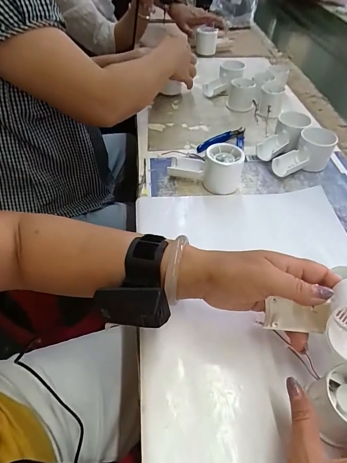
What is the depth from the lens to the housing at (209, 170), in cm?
47.9
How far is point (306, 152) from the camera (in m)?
0.484
